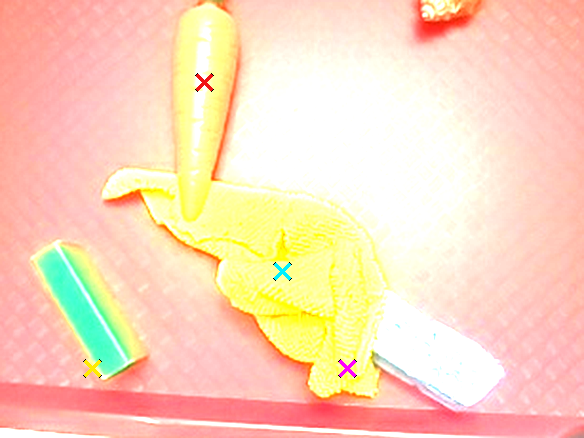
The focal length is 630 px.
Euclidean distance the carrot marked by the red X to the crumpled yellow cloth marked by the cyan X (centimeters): 9.1
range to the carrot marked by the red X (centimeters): 27.6
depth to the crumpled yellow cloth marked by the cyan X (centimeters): 24.7
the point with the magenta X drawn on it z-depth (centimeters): 24.1
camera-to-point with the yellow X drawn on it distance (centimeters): 27.7
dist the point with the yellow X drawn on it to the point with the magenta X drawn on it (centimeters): 11.8
